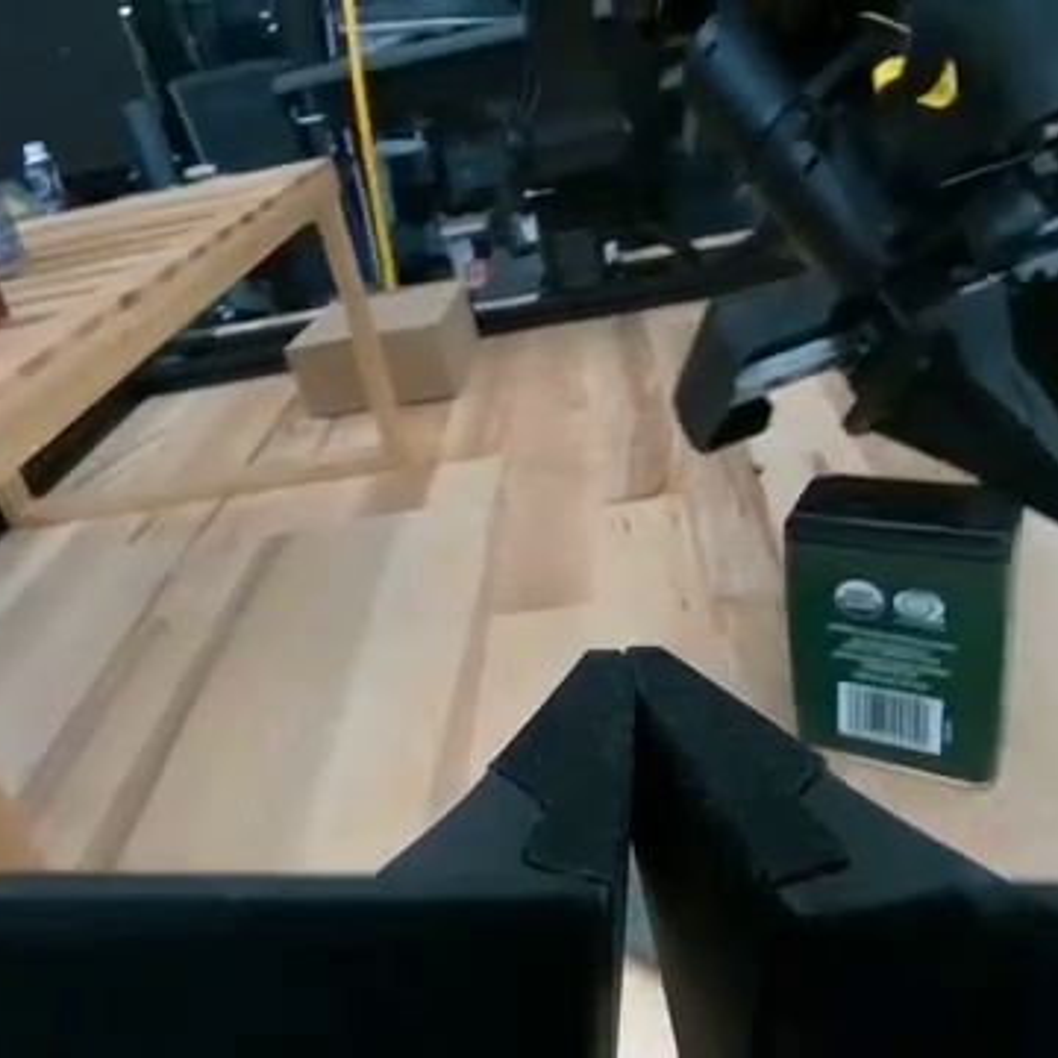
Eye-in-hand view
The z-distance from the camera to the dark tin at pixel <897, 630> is 26.9 cm.
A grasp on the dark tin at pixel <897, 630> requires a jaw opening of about 5.9 cm.
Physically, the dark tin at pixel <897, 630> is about 8.8 cm in length.
